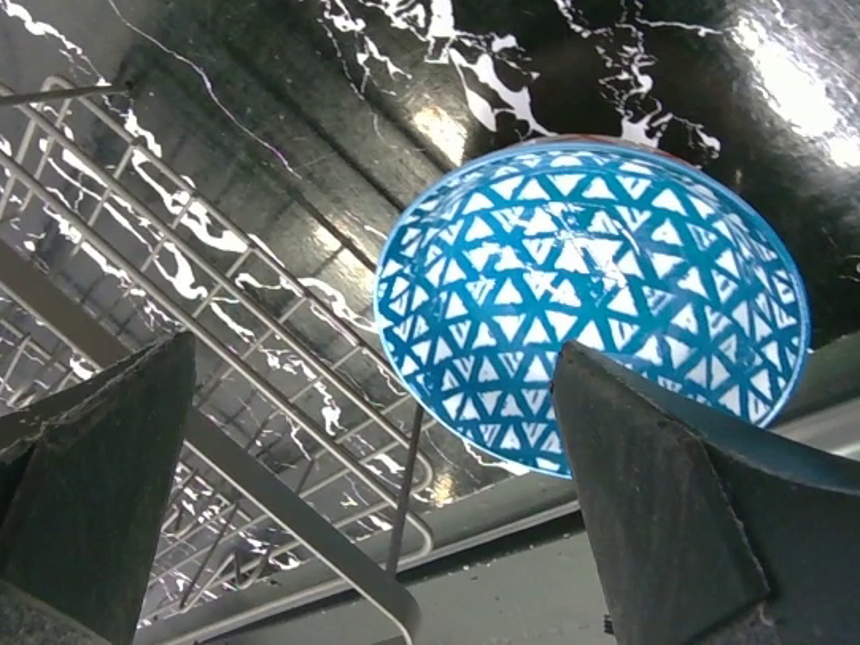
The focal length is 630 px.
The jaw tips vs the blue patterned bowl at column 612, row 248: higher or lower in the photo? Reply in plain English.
In the photo, the jaw tips appear lower than the blue patterned bowl at column 612, row 248.
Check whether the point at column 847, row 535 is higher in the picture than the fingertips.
No.
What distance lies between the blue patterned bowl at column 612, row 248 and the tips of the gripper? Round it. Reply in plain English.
The blue patterned bowl is located 10 cm from the end effector's fingertips.
